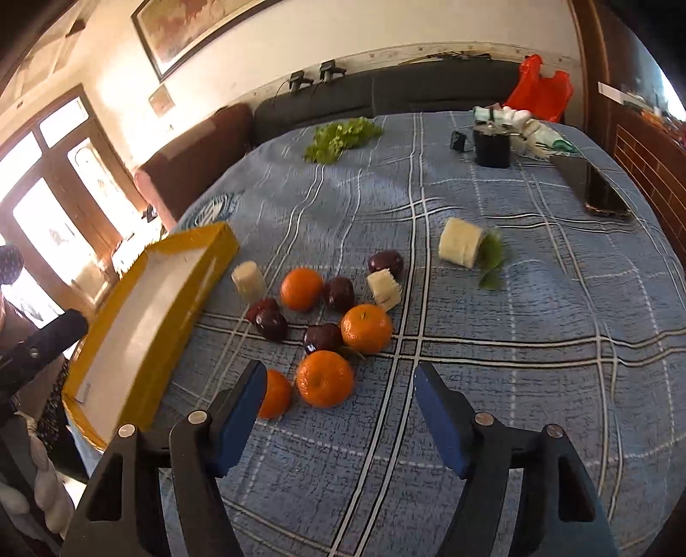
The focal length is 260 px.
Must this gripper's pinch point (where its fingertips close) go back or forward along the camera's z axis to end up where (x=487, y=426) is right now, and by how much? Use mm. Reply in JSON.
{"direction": "back", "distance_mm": 65}

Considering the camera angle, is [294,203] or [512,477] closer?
[512,477]

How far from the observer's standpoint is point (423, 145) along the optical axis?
1.236ft

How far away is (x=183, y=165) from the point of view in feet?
3.75

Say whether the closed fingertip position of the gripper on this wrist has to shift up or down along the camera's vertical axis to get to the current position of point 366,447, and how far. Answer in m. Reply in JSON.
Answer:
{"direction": "down", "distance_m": 0.056}

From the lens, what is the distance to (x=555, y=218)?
199 millimetres

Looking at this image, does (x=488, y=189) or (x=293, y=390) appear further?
(x=488, y=189)

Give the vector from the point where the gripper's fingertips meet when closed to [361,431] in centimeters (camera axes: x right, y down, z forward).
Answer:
(1.3, 4.8, 2.0)

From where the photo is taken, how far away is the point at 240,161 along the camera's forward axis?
0.60 m

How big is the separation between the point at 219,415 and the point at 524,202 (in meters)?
0.32

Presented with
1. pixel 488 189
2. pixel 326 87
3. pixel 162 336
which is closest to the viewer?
pixel 162 336

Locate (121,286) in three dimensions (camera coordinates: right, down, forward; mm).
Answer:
(-373, -16, 338)

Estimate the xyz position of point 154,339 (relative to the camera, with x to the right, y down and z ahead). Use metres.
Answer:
(-0.176, 0.041, 0.205)

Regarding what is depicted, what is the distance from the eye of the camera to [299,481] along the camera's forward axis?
13.6 cm

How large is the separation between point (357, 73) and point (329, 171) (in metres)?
1.31

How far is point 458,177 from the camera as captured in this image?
0.28 metres

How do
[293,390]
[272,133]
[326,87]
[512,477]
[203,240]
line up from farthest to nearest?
[272,133]
[326,87]
[203,240]
[293,390]
[512,477]

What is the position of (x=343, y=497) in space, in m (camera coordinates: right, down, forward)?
(0.003, 0.120, 0.123)

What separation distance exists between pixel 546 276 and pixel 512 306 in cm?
3.9

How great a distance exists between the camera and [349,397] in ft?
0.54

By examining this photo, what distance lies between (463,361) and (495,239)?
9.7 cm

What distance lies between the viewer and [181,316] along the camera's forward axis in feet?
0.79

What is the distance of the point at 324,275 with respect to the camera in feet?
0.82

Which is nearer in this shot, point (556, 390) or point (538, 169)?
point (556, 390)

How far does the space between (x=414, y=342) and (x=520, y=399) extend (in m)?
0.09

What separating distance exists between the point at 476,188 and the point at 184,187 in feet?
4.81

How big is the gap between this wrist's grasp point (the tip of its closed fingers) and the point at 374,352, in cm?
4.9
